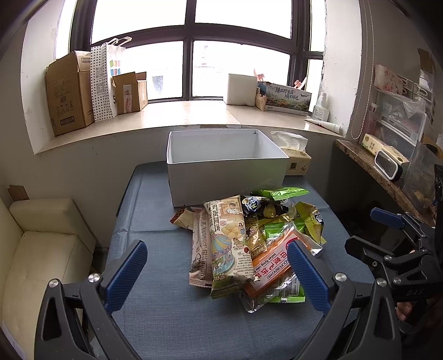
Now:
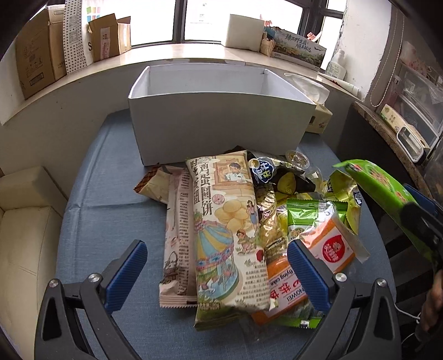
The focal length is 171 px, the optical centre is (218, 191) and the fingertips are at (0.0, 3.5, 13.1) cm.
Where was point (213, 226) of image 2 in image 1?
[220, 236]
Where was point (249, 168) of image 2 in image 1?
[241, 205]
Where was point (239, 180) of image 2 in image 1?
[234, 212]
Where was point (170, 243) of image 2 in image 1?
[196, 250]
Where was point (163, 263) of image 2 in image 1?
[191, 262]
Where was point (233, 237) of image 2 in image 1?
[231, 241]
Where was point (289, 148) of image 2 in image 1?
[274, 188]
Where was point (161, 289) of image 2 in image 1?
[190, 275]
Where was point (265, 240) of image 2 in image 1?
[251, 245]
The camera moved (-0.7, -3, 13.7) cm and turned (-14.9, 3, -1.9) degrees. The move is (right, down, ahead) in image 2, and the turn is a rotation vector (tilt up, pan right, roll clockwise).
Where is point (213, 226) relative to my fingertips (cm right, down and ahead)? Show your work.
Same point in image 1: (220, 236)
Lens distortion: small
Corrected for the turn = (220, 236) rotated by (14.9, -3, 1.9) degrees = (210, 190)
Disparity in y = 190 - 226 = -36 px
Pixels from centre = 190 - 191 = -1 px
Depth = (focal length * move down - pixels from centre * move ahead) / disparity = (171 * (-3) - (-1) * 13.7) / (-36) = (-513 - (-13.7)) / (-36) = -499.3 / (-36) = 13.9 cm
Right of the camera = (x - centre x) * depth / focal length = (213 - 218) * 13.9 / 171 = -0.4 cm
Down from the camera = (y - centre y) * depth / focal length = (226 - 191) * 13.9 / 171 = 2.8 cm
From the fingertips = (right, down, depth) - fingertips = (-0.4, 2.8, 13.9) - (0.0, 3.5, 13.1) = (-0.4, -0.7, 0.8) cm
Is that point where the fingertips would close? maybe
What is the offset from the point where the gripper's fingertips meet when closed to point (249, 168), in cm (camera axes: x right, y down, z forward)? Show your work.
Same point in image 1: (241, 205)
Lens distortion: small
Corrected for the turn = (241, 205) rotated by (14.9, -3, 1.9) degrees = (232, 161)
Disparity in x = 232 - 249 = -17 px
Pixels from centre = 232 - 218 = 14 px
Depth = (focal length * move right - pixels from centre * move ahead) / disparity = (171 * (-0.7) - 14 * 13.7) / (-17) = (-119.7 - 191.8) / (-17) = -311.5 / (-17) = 18.3 cm
Right of the camera = (x - centre x) * depth / focal length = (249 - 218) * 18.3 / 171 = 3.3 cm
Down from the camera = (y - centre y) * depth / focal length = (168 - 191) * 18.3 / 171 = -2.5 cm
From the fingertips = (right, down, depth) - fingertips = (3.3, -2.5, 18.3) - (0.0, 3.5, 13.1) = (3.3, -6.0, 5.2) cm
Is that point where the fingertips would close? no
